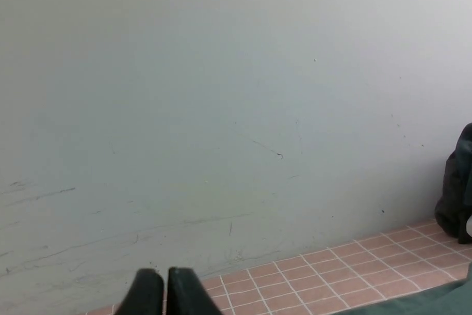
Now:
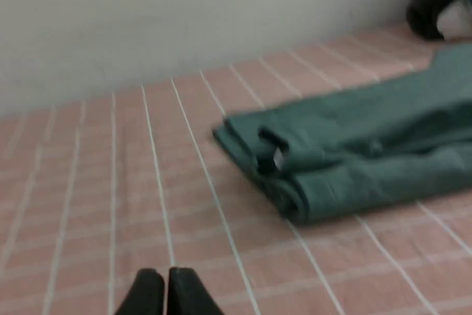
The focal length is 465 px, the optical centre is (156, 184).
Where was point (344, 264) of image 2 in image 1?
out of view
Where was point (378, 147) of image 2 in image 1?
out of view
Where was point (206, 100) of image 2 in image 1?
[256, 305]
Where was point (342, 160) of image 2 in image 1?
out of view
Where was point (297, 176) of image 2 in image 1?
out of view
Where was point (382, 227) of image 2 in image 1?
out of view
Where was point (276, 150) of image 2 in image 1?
out of view
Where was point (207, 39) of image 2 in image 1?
[251, 241]
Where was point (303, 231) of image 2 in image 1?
out of view
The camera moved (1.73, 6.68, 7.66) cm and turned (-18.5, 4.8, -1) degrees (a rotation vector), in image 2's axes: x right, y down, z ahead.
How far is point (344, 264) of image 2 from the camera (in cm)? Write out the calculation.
Match in image 1: out of view, so can't triangulate
Depth ~ 31.9 cm
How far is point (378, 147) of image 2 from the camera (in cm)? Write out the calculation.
Match in image 1: out of view, so can't triangulate
Depth ~ 38.8 cm
